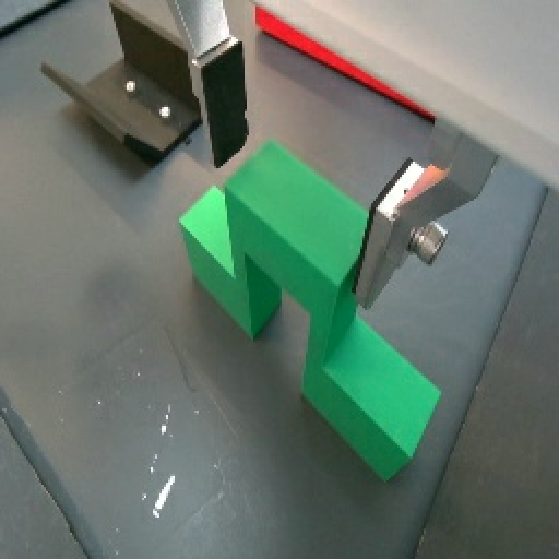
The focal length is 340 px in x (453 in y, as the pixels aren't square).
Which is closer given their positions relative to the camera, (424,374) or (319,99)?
(424,374)

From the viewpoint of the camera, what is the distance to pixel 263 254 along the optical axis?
15.3cm

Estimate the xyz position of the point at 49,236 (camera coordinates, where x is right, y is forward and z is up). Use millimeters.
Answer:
(-176, 265, 25)

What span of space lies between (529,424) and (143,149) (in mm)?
293

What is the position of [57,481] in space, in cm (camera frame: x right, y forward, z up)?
(-12.1, 19.0, -8.5)

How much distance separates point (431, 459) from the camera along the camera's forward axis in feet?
0.631

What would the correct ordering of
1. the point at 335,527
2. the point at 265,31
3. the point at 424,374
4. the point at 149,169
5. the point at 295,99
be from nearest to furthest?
1. the point at 335,527
2. the point at 424,374
3. the point at 149,169
4. the point at 295,99
5. the point at 265,31

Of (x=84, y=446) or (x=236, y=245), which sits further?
(x=84, y=446)

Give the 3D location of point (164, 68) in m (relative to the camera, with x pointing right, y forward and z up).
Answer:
(-0.101, 0.317, 0.148)

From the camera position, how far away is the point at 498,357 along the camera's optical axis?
8.00 inches

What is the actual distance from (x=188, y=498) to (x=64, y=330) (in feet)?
0.404

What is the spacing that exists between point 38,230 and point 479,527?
1.063 feet

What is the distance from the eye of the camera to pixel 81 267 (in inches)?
9.91

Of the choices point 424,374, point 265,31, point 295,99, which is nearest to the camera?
point 424,374

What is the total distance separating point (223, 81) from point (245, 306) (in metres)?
0.096

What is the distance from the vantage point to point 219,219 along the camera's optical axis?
0.692 feet

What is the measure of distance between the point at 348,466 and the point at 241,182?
13.2cm

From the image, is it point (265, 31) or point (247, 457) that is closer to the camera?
point (247, 457)

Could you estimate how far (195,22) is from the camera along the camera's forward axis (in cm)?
13.2

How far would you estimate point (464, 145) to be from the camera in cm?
8.3

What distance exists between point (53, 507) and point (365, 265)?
7.13 inches

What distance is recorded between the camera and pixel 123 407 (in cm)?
20.7

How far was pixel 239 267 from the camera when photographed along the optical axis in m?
0.182
